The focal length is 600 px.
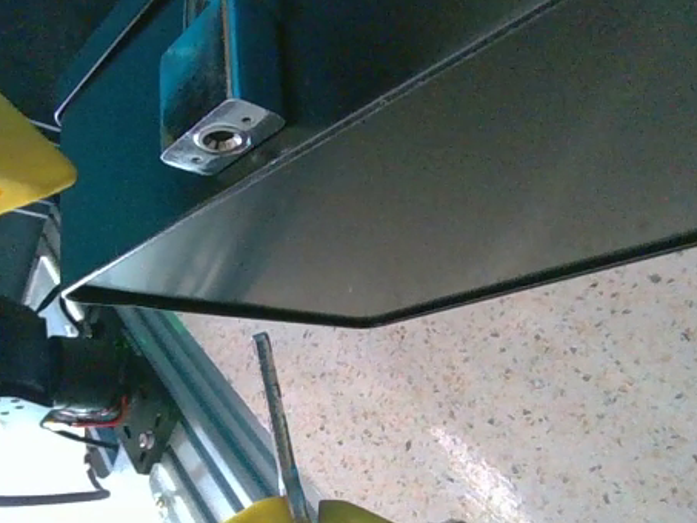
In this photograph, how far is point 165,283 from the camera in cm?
20.8

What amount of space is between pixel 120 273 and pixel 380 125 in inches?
4.26

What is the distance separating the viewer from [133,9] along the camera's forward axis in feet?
0.60

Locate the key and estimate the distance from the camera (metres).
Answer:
[279,428], 0.084 metres

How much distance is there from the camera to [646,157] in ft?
0.51

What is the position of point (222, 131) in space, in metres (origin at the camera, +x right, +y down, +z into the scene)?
(-0.027, -0.028, 0.129)

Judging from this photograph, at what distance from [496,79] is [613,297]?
0.16 m

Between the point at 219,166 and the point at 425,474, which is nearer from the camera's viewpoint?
the point at 219,166

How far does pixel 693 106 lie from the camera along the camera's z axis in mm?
133

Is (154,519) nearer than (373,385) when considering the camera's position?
No

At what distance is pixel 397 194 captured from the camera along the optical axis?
15.8 cm

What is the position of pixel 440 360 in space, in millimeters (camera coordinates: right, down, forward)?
(45, 49, 300)

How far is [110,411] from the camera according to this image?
1.624ft

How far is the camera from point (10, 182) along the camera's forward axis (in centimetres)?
13.2

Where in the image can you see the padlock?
[211,82]

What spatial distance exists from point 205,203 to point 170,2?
6.3 cm

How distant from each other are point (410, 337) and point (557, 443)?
9.1 centimetres

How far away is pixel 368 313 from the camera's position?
30.7cm

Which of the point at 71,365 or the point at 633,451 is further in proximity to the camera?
the point at 71,365
